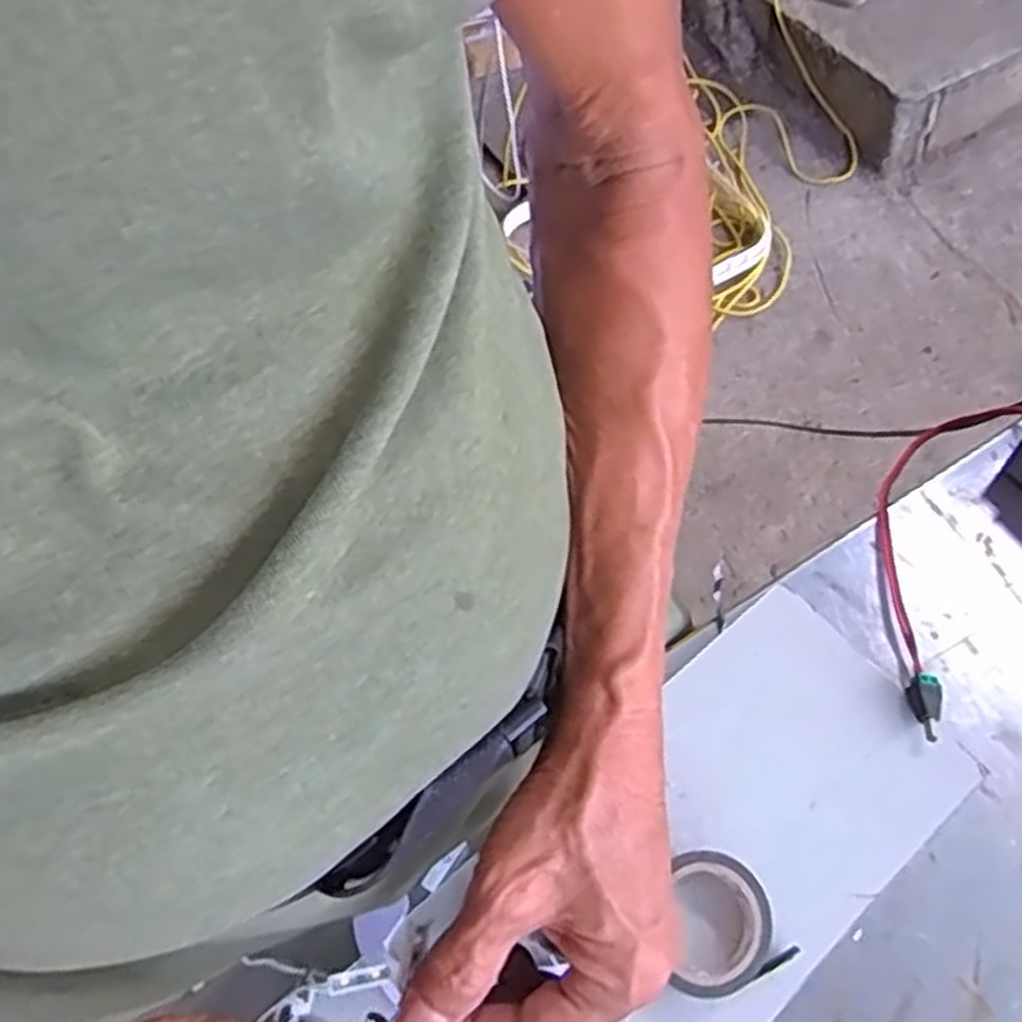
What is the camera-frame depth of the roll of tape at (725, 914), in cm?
39.6
